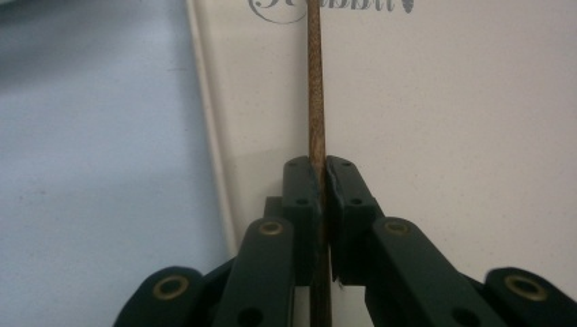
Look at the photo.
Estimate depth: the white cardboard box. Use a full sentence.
As far as I can tell, the white cardboard box is 154 millimetres from the camera.

